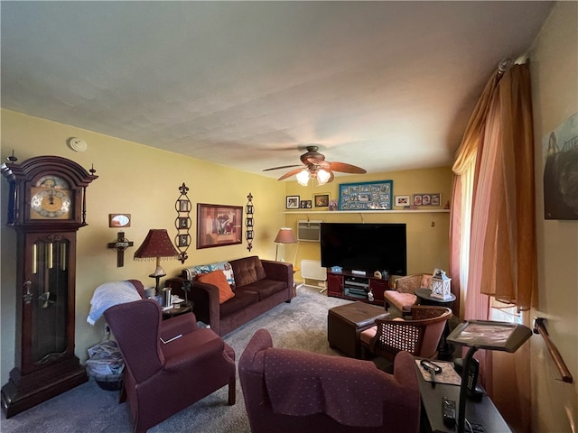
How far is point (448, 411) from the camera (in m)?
1.203
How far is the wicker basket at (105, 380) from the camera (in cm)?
206.1
